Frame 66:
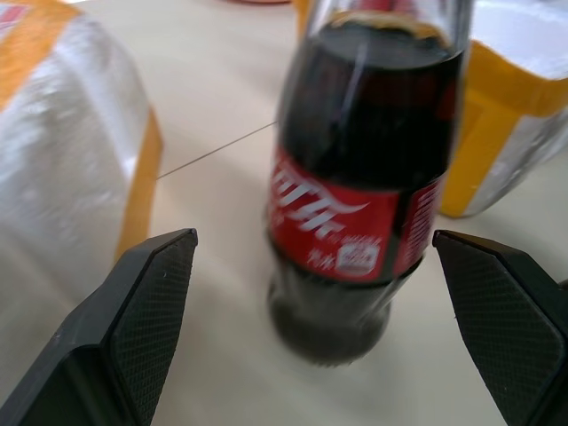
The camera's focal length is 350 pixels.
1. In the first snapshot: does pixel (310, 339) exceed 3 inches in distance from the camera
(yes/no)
Yes.
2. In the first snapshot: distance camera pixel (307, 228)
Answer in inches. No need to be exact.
4 inches.
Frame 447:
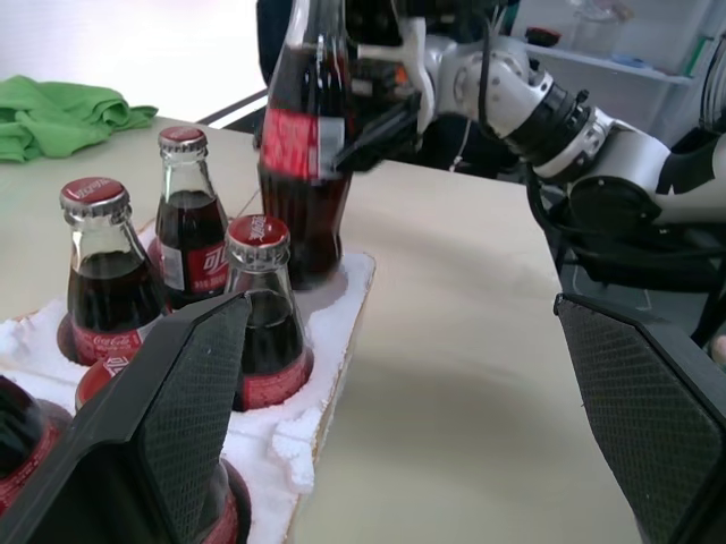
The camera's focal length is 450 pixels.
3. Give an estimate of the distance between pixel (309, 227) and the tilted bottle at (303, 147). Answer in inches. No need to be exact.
2 inches.
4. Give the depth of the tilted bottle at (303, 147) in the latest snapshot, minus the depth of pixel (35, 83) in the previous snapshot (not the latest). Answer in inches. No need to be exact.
4 inches.
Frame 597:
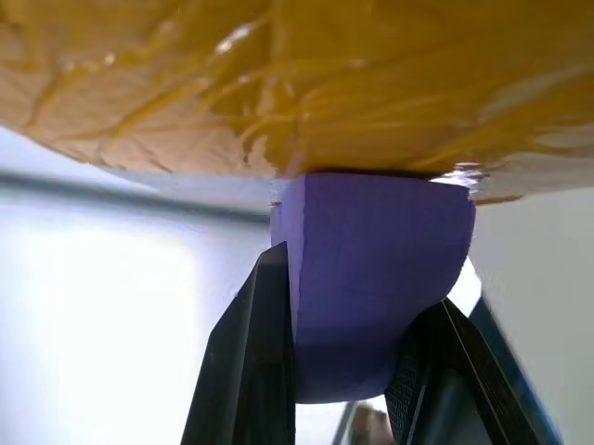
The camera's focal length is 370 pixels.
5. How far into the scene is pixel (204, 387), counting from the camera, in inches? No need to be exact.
2 inches.
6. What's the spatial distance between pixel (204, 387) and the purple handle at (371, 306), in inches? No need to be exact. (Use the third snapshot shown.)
1 inch.
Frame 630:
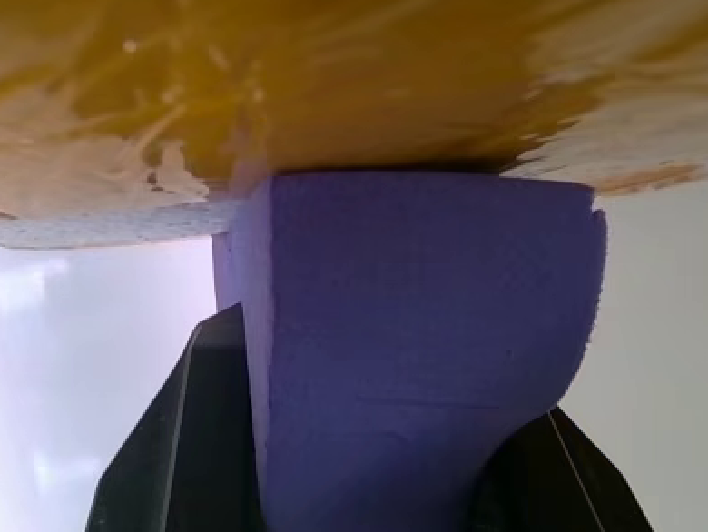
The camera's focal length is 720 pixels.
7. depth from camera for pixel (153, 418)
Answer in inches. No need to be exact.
3 inches.
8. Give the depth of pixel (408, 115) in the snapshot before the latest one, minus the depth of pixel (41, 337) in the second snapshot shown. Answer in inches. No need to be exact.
-8 inches.
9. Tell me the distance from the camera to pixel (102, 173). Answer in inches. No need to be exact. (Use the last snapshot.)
2 inches.
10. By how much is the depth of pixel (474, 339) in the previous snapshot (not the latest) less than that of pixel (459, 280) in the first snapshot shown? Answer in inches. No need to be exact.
1 inch.
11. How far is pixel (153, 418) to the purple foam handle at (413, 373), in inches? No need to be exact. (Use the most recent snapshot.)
1 inch.
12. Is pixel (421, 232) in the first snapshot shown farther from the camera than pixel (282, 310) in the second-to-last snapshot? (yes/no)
Yes.
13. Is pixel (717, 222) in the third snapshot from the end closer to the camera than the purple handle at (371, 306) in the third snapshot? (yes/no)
No.
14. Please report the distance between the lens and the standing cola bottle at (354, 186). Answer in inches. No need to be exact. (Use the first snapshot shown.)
3 inches.
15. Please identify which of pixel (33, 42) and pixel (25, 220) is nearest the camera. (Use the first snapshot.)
Pixel (25, 220).
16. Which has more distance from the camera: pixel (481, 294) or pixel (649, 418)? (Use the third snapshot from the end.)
Pixel (481, 294).
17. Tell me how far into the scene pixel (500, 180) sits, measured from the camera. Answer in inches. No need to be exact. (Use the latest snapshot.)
2 inches.
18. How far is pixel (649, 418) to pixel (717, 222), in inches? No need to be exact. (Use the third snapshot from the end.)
14 inches.
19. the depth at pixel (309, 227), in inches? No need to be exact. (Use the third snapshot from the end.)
11 inches.
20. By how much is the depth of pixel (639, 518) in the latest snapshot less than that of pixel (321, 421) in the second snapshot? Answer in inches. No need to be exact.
6 inches.
